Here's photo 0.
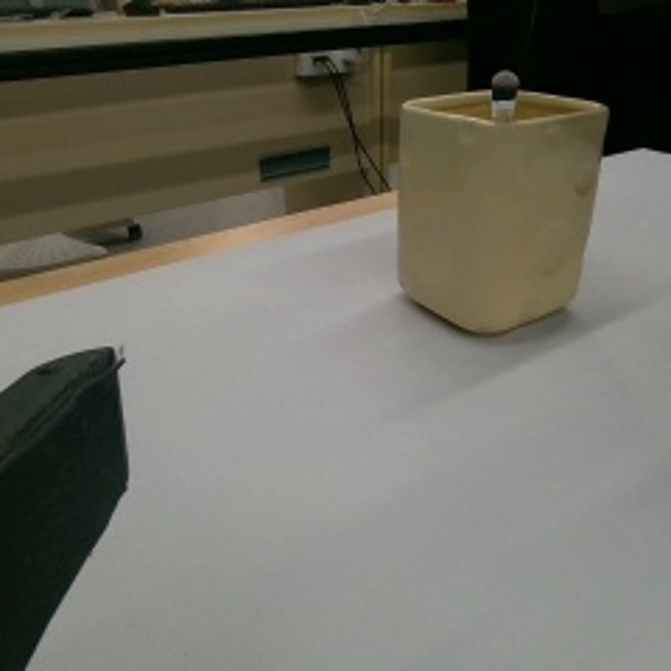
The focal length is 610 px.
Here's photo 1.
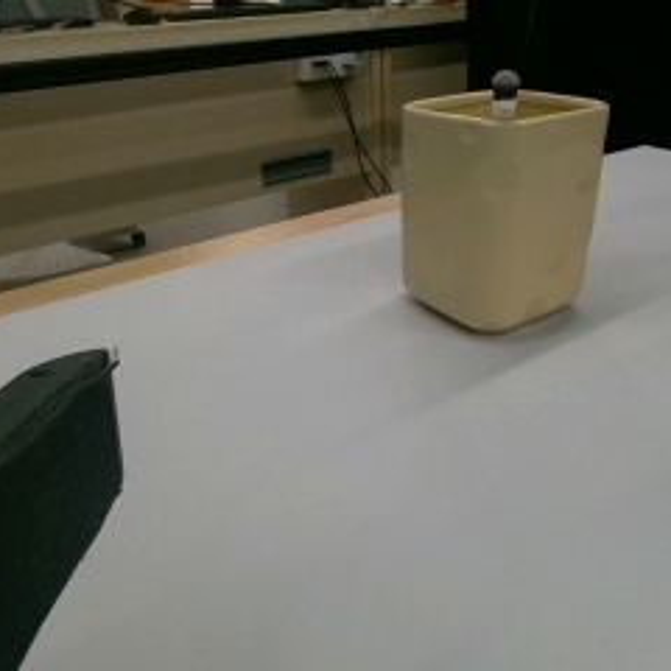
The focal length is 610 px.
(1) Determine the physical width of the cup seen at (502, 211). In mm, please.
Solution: 97 mm.
